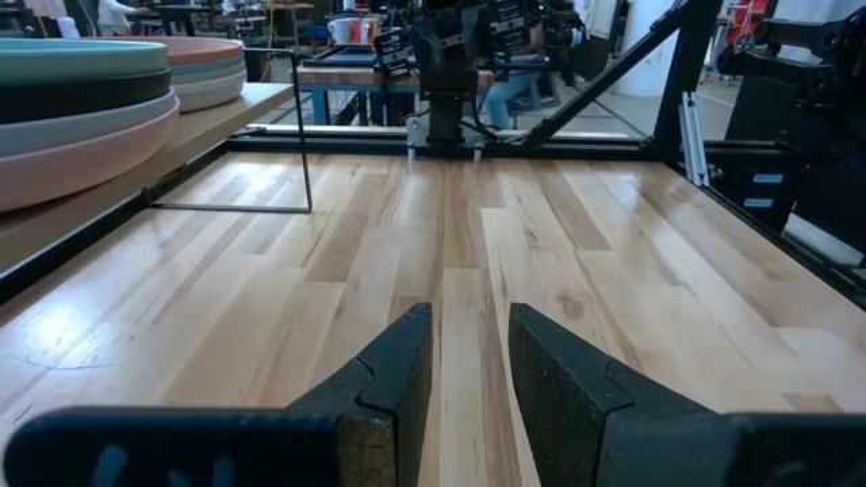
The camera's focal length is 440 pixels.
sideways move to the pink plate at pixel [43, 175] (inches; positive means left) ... 6
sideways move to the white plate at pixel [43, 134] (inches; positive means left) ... 6
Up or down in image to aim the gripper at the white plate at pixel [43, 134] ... up
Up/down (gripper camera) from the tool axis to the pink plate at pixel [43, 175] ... up
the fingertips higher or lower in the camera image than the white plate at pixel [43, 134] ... lower
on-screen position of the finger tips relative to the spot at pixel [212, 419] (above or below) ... above
